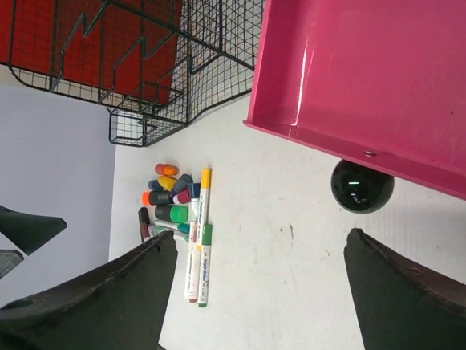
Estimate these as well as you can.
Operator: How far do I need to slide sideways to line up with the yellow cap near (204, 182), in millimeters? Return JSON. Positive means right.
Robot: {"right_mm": -86}
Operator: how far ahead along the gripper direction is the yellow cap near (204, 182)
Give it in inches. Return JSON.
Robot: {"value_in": 10.3}
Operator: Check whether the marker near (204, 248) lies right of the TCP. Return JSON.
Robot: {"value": false}
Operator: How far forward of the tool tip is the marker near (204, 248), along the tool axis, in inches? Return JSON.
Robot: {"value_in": 7.2}
